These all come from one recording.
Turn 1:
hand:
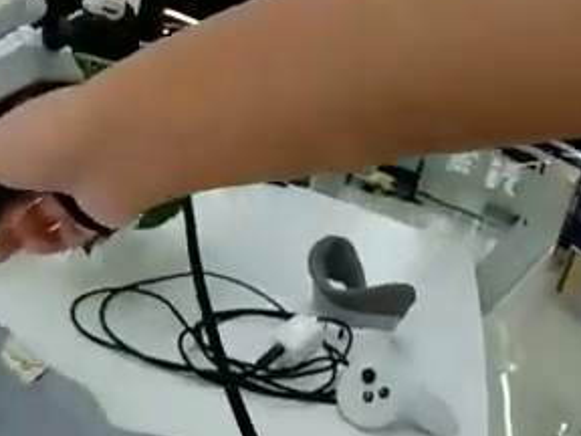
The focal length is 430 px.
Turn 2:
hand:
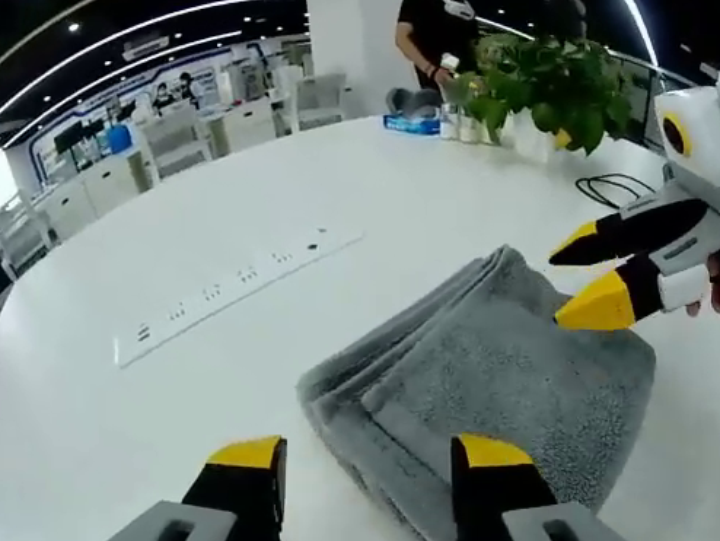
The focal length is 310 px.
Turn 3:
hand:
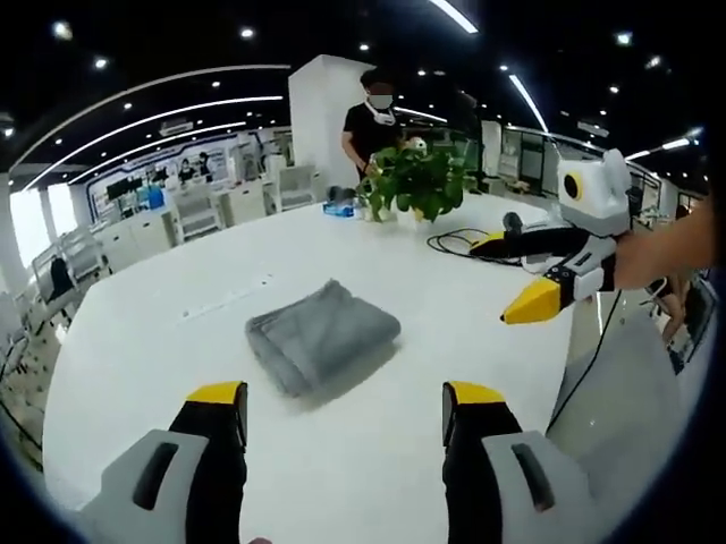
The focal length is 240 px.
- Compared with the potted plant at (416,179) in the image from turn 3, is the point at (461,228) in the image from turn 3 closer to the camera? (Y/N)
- N
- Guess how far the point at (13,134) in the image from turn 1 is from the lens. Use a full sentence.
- The z-distance from the camera to the point at (13,134) in the image from turn 1 is 16.2 cm.
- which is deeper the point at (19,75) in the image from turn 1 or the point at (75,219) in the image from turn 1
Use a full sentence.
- Checking the point at (19,75) in the image from turn 1 against the point at (75,219) in the image from turn 1, the farther from the camera turns out to be the point at (75,219) in the image from turn 1.
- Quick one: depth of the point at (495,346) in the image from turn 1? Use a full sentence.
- The point at (495,346) in the image from turn 1 has a depth from the camera of 277.2 cm.
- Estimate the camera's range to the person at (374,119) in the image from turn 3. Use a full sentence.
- From where the picture was taken, the person at (374,119) in the image from turn 3 is about 141.3 cm away.
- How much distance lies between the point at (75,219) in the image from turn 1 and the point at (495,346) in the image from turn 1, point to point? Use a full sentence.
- Taking depth into account, the point at (75,219) in the image from turn 1 and the point at (495,346) in the image from turn 1 are 314.6 cm apart.
